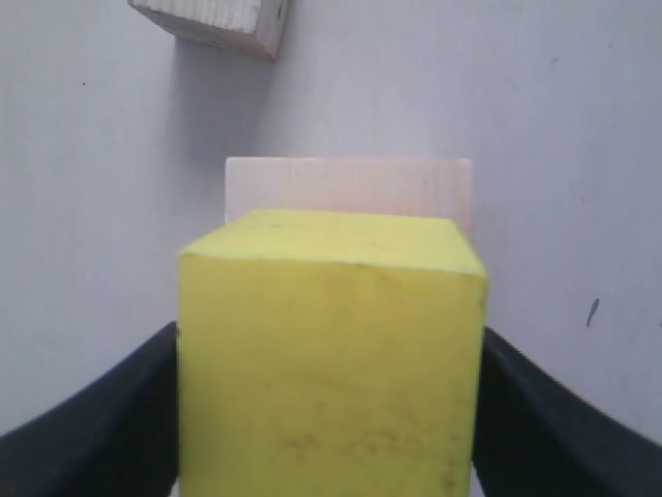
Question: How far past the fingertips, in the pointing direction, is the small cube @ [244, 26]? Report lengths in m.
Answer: around 0.098 metres

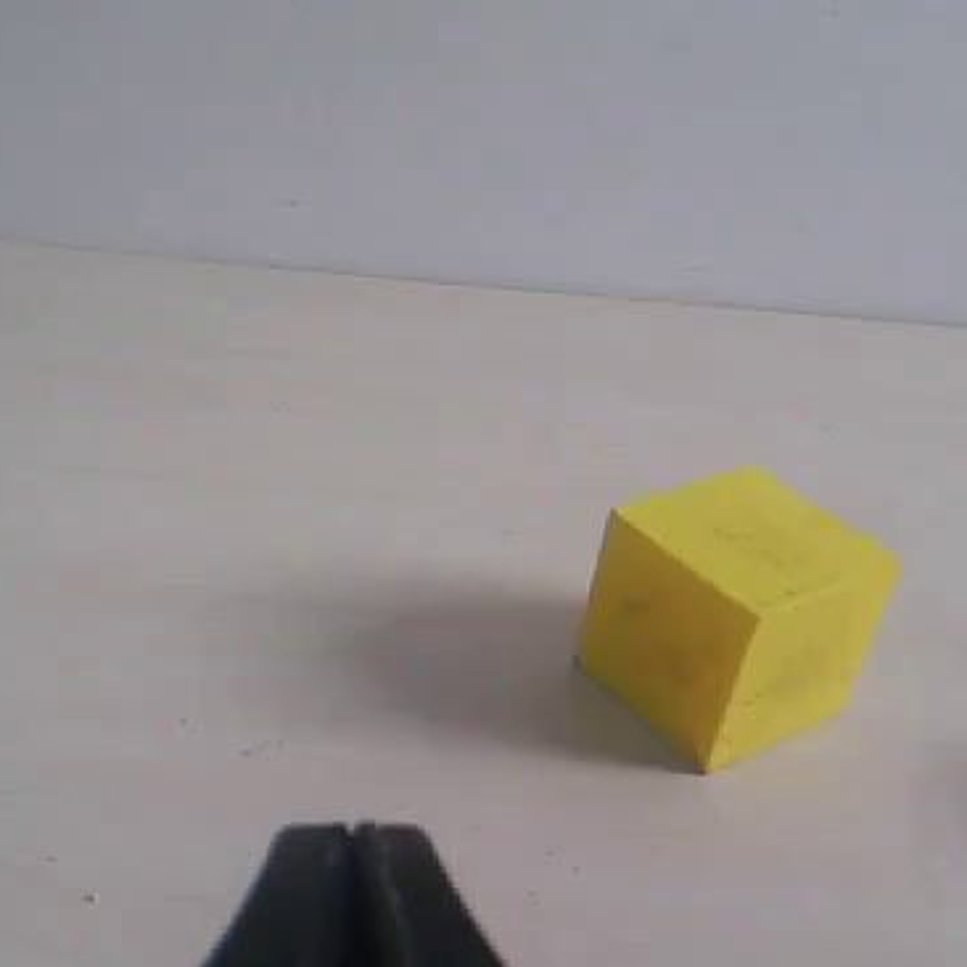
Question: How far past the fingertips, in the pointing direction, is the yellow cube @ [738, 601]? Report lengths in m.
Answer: around 0.228 metres

